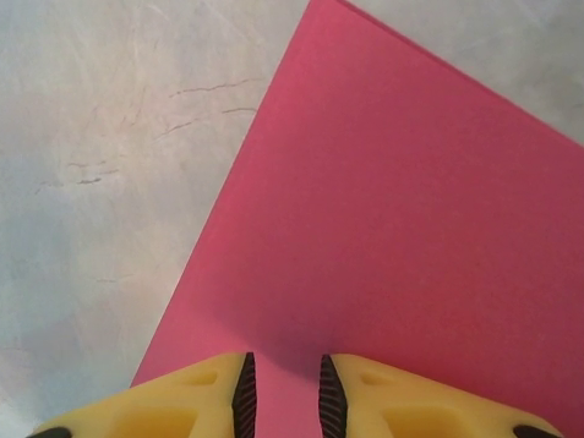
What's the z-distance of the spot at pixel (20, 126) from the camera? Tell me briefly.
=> 5 in.
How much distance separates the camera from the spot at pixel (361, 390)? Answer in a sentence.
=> It's roughly 3 in from the lens.
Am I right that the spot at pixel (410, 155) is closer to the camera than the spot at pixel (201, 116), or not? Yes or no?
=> yes
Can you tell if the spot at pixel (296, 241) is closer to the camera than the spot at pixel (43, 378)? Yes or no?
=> yes
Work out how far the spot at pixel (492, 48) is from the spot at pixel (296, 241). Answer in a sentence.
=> That's roughly 2 in.
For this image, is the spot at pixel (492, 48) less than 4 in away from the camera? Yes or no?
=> yes
